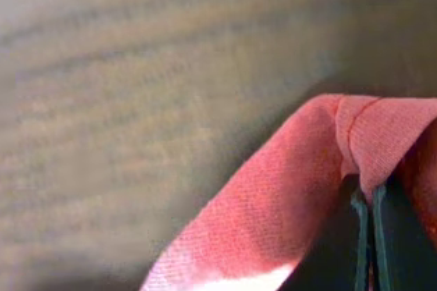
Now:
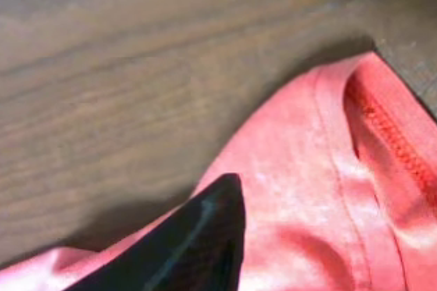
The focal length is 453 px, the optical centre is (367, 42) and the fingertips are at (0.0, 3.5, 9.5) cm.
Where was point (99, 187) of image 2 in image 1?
[50, 250]
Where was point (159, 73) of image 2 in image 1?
[143, 80]
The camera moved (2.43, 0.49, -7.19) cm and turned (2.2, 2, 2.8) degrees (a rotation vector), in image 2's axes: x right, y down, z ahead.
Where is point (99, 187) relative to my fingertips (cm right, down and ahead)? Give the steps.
In image 1: (50, 250)
Lens distortion: small
Corrected for the turn = (50, 250) rotated by (-2.2, -2, -2.8) degrees = (31, 294)
Disparity in y = 294 - 187 = 107 px
Pixels from centre = 294 - 42 = 252 px
Depth = (focal length * move down - pixels from centre * move ahead) / disparity = (453 * 0.49 - 252 * (-7.19)) / 107 = (221.97 - (-1811.88)) / 107 = 2033.85 / 107 = 19.0 cm
Right of the camera: about -11.4 cm
Down from the camera: about 6.1 cm
From the fingertips = (right, down, depth) - fingertips = (-11.4, 6.1, 19.0) - (0.0, 3.5, 9.5) = (-11.4, 2.6, 9.5) cm
Is that point where the fingertips would close? no
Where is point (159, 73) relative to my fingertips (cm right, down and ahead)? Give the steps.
In image 1: (143, 80)
Lens distortion: small
Corrected for the turn = (143, 80) rotated by (-2.2, -2, -2.8) degrees = (125, 110)
Disparity in y = 110 - 73 = 37 px
Pixels from centre = 110 - 42 = 68 px
Depth = (focal length * move down - pixels from centre * move ahead) / disparity = (453 * 0.49 - 68 * (-7.19)) / 37 = (221.97 - (-488.92)) / 37 = 710.89 / 37 = 19.2 cm
Right of the camera = (x - centre x) * depth / focal length = (159 - 367) * 19.2 / 453 = -8.8 cm
Down from the camera = (y - centre y) * depth / focal length = (73 - 42) * 19.2 / 453 = 1.3 cm
From the fingertips = (right, down, depth) - fingertips = (-8.8, 1.3, 19.2) - (0.0, 3.5, 9.5) = (-8.8, -2.2, 9.7) cm
Is that point where the fingertips would close? no
